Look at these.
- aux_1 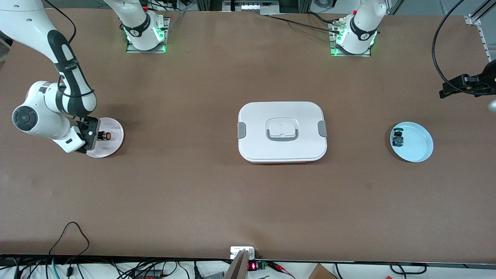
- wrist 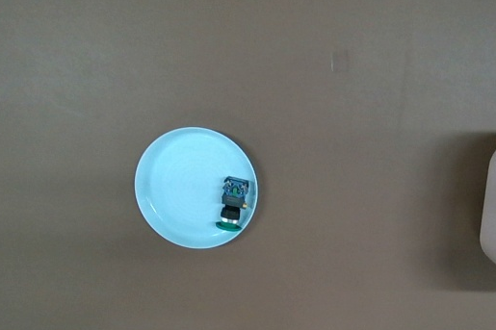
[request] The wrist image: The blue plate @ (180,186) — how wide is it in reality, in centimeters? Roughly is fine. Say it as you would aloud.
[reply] Nineteen centimetres.
